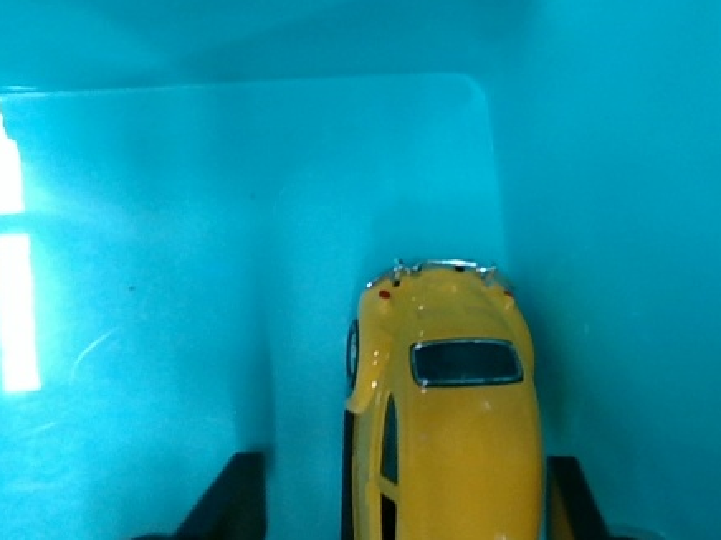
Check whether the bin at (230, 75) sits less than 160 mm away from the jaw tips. yes
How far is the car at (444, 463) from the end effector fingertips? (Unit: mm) 42 mm
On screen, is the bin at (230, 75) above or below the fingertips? above
